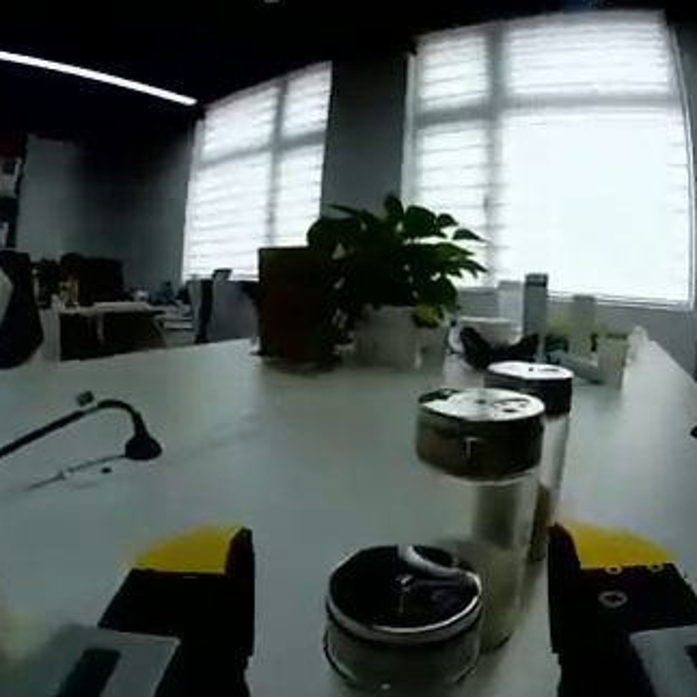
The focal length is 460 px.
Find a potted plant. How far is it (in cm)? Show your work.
Position in the image: (398, 260)
Opposite edges: (339, 324), (427, 209)
Size in pixels = √((427 − 339)² + (324 − 209)²) = 145 px
Actual size ≈ 31.0 cm
Distance from the camera = focal length × actual size ÷ size in pixels = 460 × 31.0 ÷ 145 = 98.3 cm
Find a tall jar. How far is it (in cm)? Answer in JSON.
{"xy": [480, 434], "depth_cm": 16.7}
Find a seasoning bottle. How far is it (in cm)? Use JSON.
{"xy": [402, 605], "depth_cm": 10.2}
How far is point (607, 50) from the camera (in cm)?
204.5
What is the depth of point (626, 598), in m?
0.06
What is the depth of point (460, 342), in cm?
100.9
